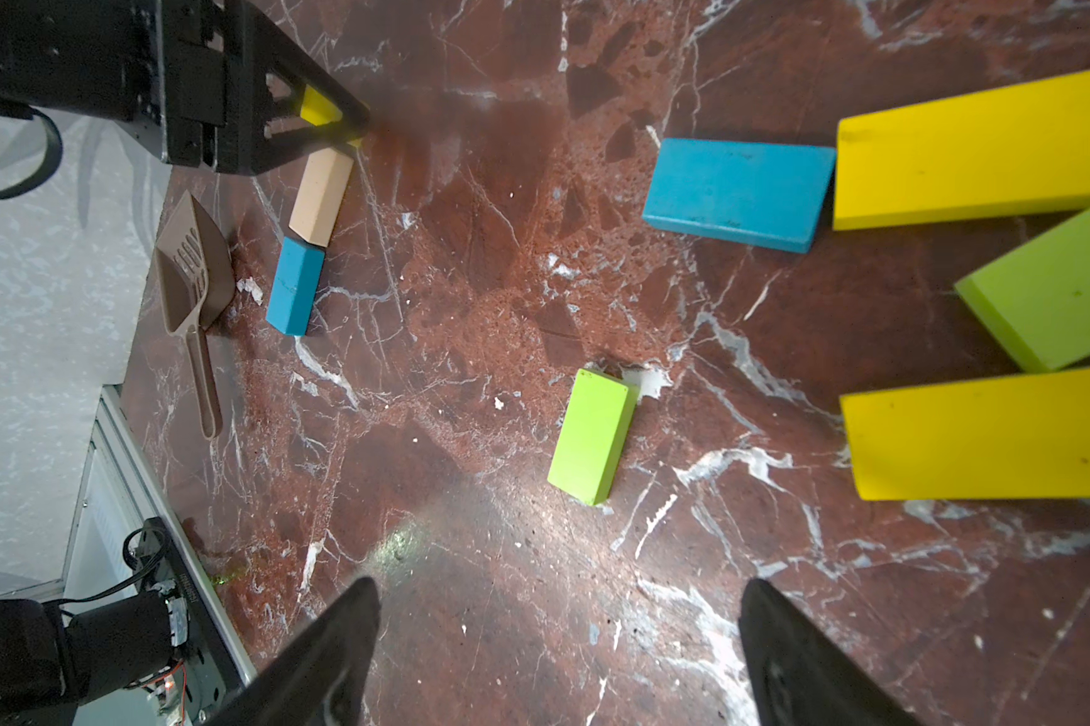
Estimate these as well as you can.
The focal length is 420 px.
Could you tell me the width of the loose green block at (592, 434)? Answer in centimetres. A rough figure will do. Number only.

3

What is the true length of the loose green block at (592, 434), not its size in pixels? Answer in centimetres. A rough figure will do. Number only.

5

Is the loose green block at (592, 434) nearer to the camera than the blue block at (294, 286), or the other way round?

loose green block

